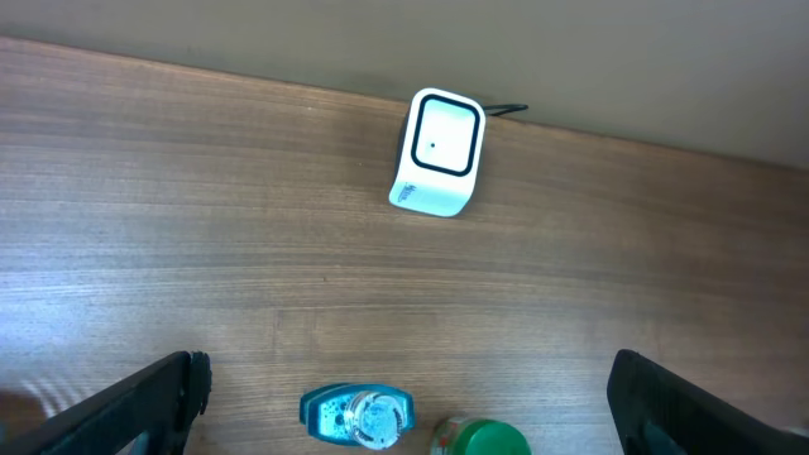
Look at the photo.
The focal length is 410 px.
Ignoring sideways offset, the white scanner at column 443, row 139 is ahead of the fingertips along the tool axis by 38.4 centimeters.
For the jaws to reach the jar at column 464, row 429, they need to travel 5.3 centimeters right, 24.6 centimeters down and 17.6 centimeters forward.
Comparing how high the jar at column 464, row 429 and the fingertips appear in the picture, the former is lower.
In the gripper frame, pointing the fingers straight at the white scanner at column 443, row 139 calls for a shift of 4.2 centimeters right and 4.0 centimeters down.
